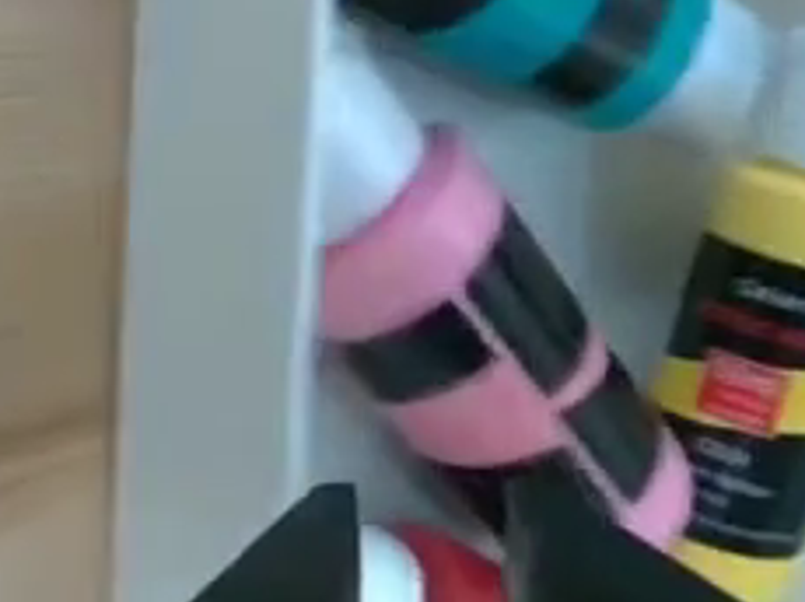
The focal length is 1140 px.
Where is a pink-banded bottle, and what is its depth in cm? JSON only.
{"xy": [453, 316], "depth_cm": 15.2}
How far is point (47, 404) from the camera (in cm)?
15.9
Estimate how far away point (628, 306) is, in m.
0.206
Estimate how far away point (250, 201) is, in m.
0.118
